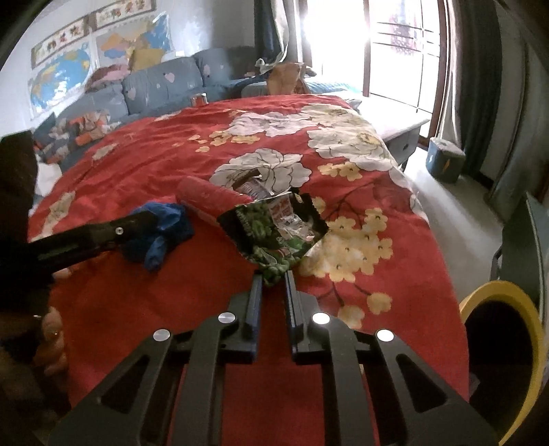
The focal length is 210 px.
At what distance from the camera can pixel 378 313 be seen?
0.357 feet

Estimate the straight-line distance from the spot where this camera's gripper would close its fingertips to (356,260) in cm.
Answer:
6.1

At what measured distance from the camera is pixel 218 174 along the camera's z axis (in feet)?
0.767

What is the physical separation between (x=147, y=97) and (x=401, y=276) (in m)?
2.614

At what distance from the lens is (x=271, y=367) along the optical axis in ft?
0.312

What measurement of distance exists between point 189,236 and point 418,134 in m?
1.455

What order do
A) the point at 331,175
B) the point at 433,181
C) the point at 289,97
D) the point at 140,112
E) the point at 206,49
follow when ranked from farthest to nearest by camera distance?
the point at 206,49 > the point at 140,112 > the point at 433,181 > the point at 289,97 > the point at 331,175

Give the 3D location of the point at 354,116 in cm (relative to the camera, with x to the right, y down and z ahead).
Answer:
(15.9, -21.4, 35.2)

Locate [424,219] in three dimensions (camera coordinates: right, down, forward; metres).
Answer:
(0.144, -0.005, 0.163)

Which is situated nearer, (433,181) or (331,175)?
(331,175)

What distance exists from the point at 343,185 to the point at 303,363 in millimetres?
164

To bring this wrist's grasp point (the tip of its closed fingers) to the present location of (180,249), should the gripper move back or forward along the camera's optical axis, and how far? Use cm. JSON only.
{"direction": "forward", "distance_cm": 3.0}

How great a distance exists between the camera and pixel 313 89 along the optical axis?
1.346 metres

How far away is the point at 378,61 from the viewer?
1454mm

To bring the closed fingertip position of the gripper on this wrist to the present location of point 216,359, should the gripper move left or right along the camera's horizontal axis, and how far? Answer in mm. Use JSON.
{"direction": "left", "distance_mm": 19}

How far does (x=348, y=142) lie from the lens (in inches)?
9.89

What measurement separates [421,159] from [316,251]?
5.975ft

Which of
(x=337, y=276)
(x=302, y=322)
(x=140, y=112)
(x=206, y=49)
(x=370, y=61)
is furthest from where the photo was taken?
(x=206, y=49)

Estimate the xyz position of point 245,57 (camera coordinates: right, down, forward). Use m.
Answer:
(-0.370, -2.269, 2.154)

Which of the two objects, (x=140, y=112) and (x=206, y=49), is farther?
(x=206, y=49)

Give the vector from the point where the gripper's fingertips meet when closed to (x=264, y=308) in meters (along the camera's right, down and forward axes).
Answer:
(-0.006, 0.014, -0.009)

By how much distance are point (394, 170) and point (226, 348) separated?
0.773ft

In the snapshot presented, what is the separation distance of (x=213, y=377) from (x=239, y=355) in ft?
0.055

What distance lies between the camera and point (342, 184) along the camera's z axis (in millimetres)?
192

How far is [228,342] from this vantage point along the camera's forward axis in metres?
0.068

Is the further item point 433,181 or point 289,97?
point 433,181

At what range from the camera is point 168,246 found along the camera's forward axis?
156mm
